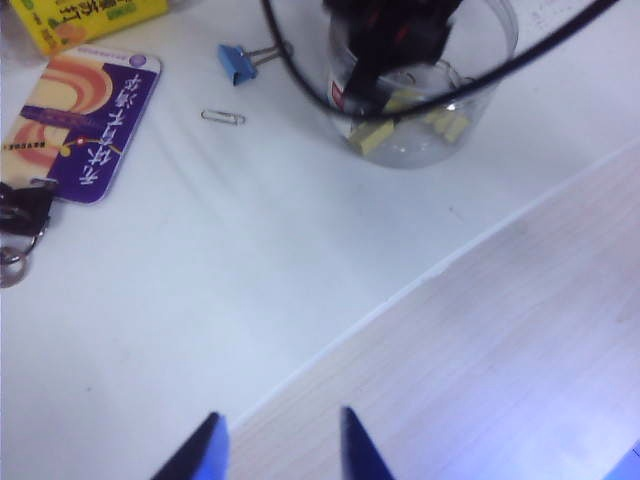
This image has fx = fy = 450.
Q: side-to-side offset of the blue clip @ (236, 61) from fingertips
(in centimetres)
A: Left: 5.3 cm
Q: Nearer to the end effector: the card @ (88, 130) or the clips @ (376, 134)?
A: The clips
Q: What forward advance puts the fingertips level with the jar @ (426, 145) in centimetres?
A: 21.7 cm
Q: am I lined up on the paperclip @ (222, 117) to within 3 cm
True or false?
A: False
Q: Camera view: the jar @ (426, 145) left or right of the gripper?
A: Right
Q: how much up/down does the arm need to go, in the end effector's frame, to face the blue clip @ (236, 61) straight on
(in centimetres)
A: Up: 3.8 cm
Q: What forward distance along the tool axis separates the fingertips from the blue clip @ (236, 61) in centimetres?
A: 24.9 cm
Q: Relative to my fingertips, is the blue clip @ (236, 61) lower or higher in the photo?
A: Higher
